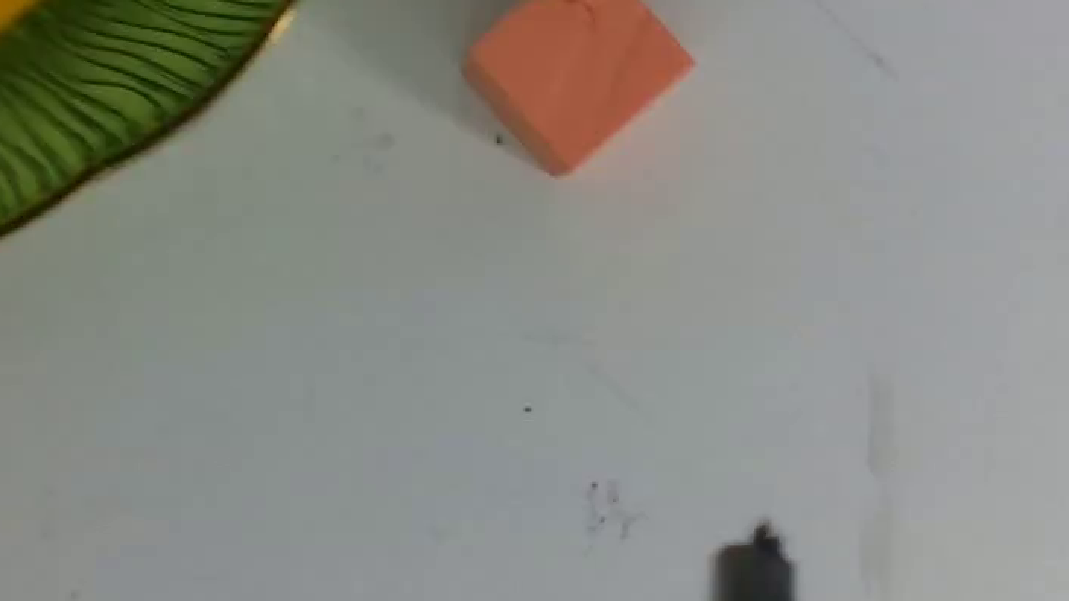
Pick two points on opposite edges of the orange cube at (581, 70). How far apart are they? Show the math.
True span ≈ 3.4 cm
Opposite edges: (523, 2), (627, 124)
Span in pixels = √((627 - 523)² + (124 - 2)²) = 160 px
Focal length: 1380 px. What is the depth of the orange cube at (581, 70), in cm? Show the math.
Depth = focal length · true span / span in pixels = 1380 · 3.4 / 160 = 29.3 cm
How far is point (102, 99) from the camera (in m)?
0.300
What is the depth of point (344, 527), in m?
0.323
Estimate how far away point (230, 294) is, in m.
0.321
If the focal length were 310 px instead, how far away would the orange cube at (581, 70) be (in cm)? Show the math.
Depth = focal length · true span / span in pixels = 310 · 3.4 / 160 = 6.6 cm
